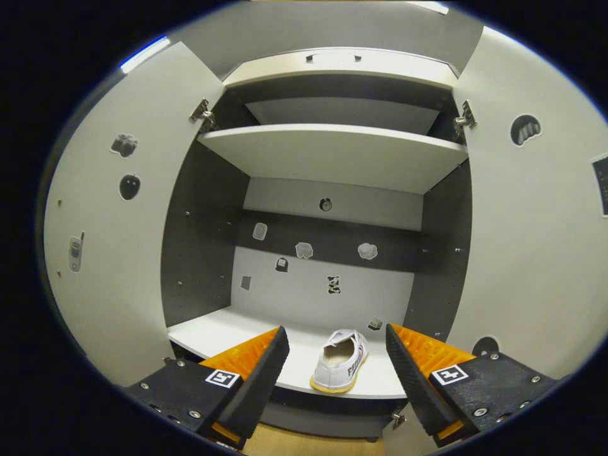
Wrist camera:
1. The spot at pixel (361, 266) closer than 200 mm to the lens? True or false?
false
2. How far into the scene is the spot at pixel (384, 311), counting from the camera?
452 mm
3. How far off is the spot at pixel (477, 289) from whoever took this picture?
150 mm
